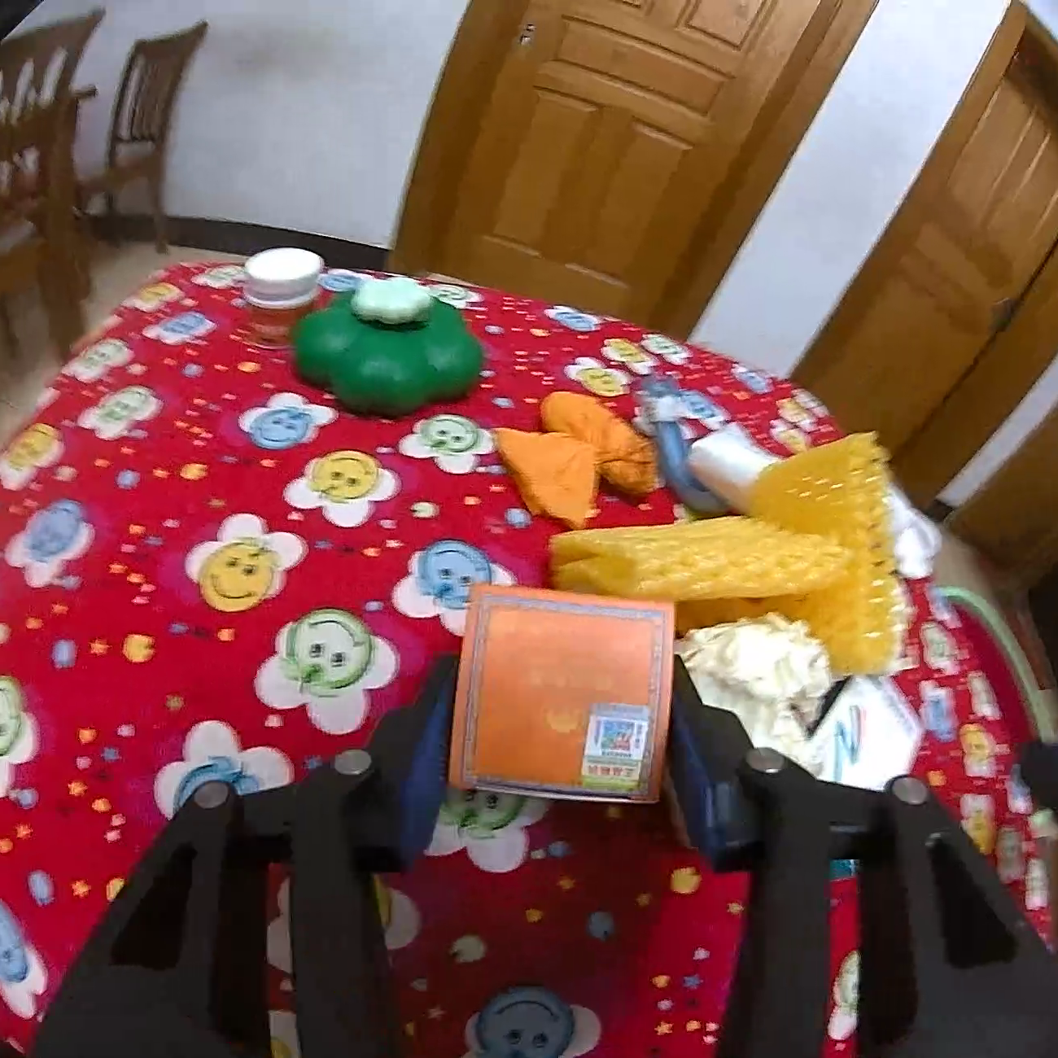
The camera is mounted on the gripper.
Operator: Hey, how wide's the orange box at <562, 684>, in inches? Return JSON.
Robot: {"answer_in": 1.8}
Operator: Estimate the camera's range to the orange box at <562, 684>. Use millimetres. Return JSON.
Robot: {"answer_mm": 101}
